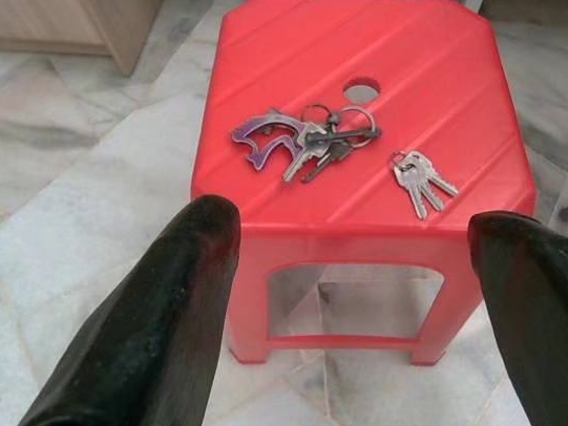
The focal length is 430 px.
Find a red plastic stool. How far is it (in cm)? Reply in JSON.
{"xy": [292, 50], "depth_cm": 37.7}
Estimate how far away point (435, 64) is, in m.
0.372
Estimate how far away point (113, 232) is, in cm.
76.2
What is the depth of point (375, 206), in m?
0.300
